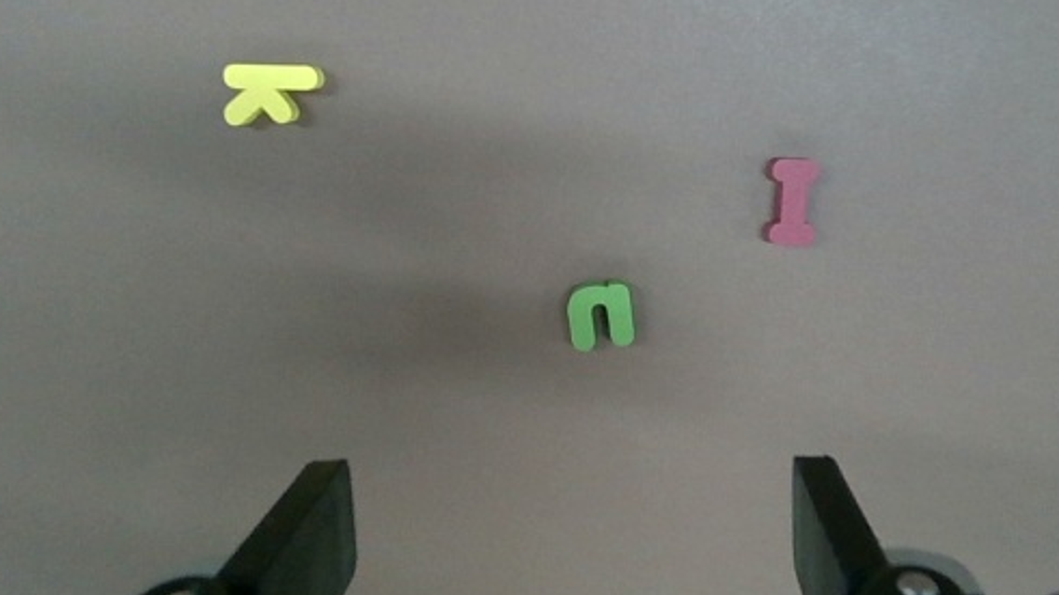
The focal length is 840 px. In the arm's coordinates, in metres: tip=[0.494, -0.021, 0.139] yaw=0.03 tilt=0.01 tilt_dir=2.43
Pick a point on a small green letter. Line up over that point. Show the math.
Small green letter: at (611, 296)
Where the gripper would land: (596, 296)
Offset right in the picture ≈ 0.005 m
Offset up in the picture ≈ 0.000 m
Picture right, in the arm's axes = (cos(yaw), sin(yaw)) = (cos(0.03), sin(0.03)) = (1.000, 0.030)
Picture up, in the arm's axes = (-sin(yaw), cos(yaw)) = (-0.030, 1.000)
Move = offset right × picture right + offset up × picture up = 0.005 × (1.000, 0.030) + 0.000 × (-0.030, 1.000) = (0.005, 0.000) m
Target = tip + move = (0.494, -0.021) + (0.005, 0.000) = (0.499, -0.021) m
Distance to move = √(0.005² + 0.000²) = 0.005 m
Lined up before the move (within 0.02 m)? 0.005 < 0.02, so yes
